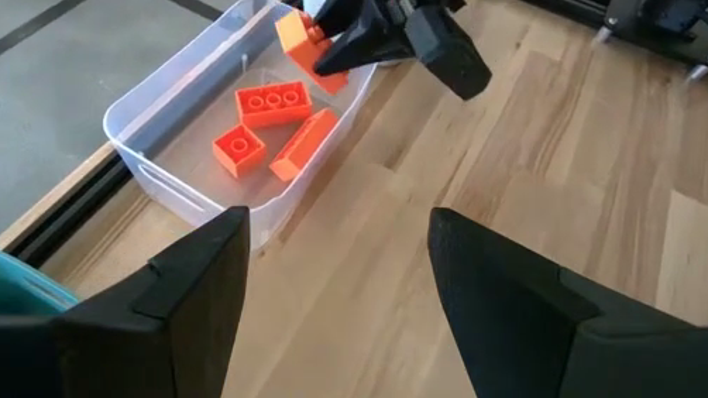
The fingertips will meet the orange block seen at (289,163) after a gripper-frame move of 1.0 inches left, 3.2 inches down and 9.8 inches forward.
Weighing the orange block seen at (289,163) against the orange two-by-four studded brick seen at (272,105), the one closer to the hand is the orange block.
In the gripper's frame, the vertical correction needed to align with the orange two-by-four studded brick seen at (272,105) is 1.8 inches down.
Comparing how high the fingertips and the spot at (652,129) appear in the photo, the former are lower.
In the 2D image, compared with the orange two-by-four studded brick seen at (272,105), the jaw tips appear lower.
